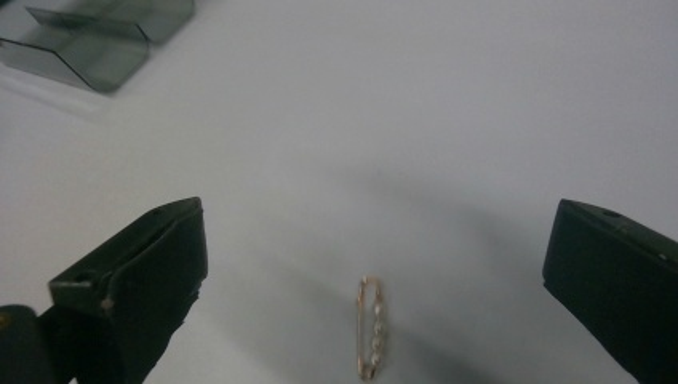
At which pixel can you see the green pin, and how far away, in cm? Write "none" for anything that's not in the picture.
none
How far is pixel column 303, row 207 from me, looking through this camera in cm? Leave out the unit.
17.1
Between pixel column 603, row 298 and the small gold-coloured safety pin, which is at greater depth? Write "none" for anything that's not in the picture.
small gold-coloured safety pin
